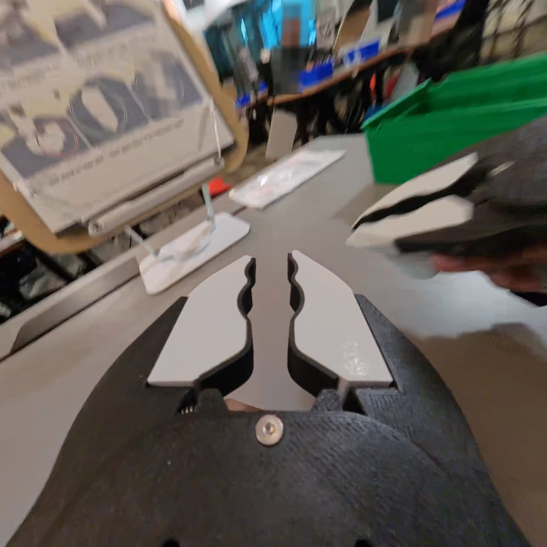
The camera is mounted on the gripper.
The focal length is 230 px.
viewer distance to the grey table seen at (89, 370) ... 31.3 centimetres
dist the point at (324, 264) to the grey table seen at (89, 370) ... 35.3 centimetres
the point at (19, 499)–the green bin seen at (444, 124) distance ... 61.7 centimetres
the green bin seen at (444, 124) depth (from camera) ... 29.8 centimetres
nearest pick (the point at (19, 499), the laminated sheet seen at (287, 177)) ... the point at (19, 499)
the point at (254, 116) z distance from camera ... 434.0 centimetres
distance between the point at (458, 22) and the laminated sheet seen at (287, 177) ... 304.5 centimetres
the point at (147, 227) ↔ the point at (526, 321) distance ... 352.8 centimetres
